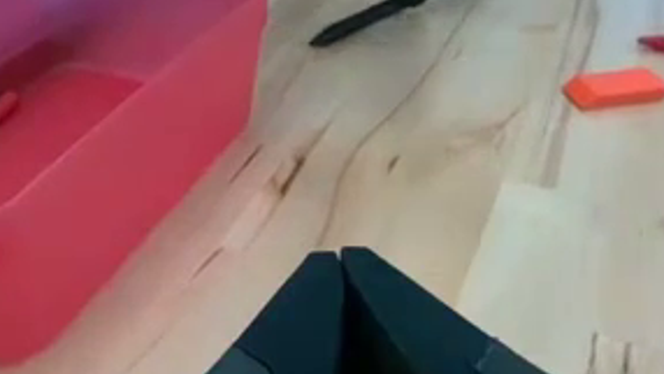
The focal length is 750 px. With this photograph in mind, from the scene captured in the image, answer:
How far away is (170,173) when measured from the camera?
0.904 feet

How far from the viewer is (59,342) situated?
0.237 m

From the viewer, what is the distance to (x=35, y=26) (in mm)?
346

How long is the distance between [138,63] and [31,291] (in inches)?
6.79

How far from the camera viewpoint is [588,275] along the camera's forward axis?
0.908ft

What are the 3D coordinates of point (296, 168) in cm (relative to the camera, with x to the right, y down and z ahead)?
(-1.6, -0.8, 31.7)

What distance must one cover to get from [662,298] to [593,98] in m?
0.123

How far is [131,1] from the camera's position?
344 millimetres

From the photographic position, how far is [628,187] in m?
0.319

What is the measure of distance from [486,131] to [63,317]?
20.2cm

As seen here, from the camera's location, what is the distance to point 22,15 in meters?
0.338

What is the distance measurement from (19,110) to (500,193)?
217 millimetres

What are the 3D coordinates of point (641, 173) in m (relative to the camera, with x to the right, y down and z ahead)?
(0.128, -0.006, 0.327)

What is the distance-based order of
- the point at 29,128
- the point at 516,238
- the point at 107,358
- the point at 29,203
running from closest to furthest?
the point at 29,203, the point at 107,358, the point at 516,238, the point at 29,128

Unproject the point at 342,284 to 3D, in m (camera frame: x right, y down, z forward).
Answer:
(0.001, 0.012, 0.093)

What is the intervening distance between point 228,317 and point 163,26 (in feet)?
0.513

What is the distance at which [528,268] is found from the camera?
0.278 meters

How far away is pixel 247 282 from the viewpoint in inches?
10.39

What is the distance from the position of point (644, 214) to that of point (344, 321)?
0.822 ft

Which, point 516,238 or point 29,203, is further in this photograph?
point 516,238

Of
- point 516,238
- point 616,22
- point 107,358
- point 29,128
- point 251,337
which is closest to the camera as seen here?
point 251,337

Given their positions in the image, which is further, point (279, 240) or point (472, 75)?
point (472, 75)

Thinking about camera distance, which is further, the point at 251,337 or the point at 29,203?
the point at 29,203
